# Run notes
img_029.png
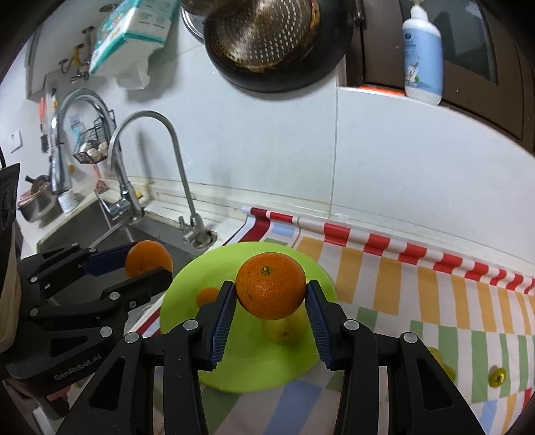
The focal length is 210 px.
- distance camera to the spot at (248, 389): 6.0 in.
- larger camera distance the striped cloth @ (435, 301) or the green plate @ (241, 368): The striped cloth.
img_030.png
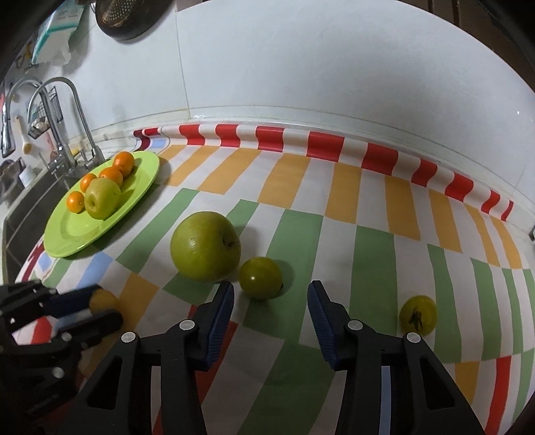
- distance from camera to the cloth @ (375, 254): 6.2 in.
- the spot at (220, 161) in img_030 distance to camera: 10.5 in.
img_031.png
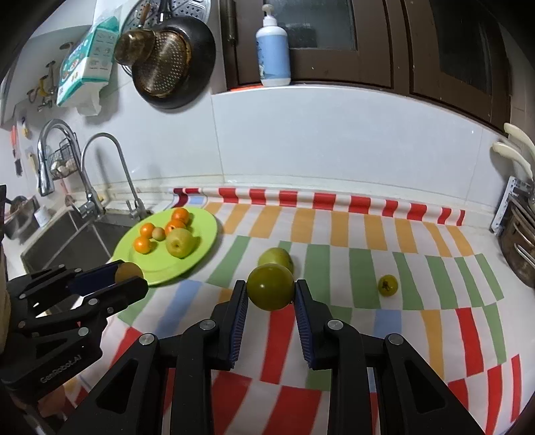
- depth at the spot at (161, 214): 16.6 in.
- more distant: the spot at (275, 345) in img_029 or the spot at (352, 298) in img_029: The spot at (352, 298) in img_029.
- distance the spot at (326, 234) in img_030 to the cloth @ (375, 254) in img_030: 1.8 in.
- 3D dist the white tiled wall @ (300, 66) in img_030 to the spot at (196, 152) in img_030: 7.8 in.
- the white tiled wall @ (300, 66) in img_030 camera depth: 7.7 in.
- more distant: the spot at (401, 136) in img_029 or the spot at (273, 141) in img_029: The spot at (273, 141) in img_029.
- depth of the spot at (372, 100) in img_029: 8.1 in.
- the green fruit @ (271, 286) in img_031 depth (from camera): 4.3 in.
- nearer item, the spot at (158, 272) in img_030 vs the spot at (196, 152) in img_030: The spot at (158, 272) in img_030.
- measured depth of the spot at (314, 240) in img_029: 13.9 in.
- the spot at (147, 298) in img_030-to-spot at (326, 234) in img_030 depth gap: 1.6 in.
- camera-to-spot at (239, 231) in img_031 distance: 15.1 in.
